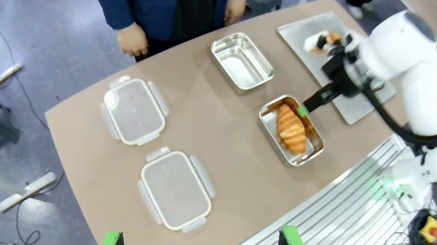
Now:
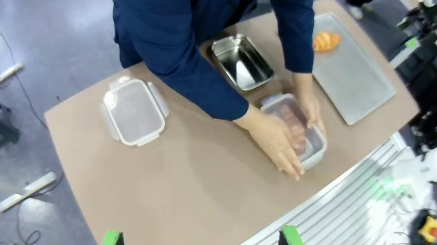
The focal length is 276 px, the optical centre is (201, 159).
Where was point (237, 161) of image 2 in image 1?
[237, 161]
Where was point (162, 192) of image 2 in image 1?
[162, 191]
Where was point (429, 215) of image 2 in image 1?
[429, 215]
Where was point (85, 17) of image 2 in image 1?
[85, 17]
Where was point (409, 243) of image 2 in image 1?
[409, 243]
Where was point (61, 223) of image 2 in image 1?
[61, 223]
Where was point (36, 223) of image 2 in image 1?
[35, 223]
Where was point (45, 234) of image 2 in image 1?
[45, 233]
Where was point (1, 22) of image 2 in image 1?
[1, 22]
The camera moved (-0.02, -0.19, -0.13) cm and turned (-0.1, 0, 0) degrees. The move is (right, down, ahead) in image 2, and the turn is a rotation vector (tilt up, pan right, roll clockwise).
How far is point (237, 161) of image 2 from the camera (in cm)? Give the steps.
Match in image 1: (237, 161)
Lens distortion: small
With the camera's turn undone = (237, 161) rotated by (0.1, 0, 0) degrees = (237, 161)
Disparity in x = 237 - 237 = 0 px, too small to triangulate
Depth by eye ≈ 73.3 cm
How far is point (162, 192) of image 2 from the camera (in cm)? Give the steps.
Match in image 1: (162, 191)
Lens distortion: small
With the camera's turn undone = (162, 191) rotated by (0.1, 0, 0) degrees = (162, 191)
Disparity in y = 191 - 192 = -1 px, too small to triangulate
Depth by eye ≈ 69.9 cm
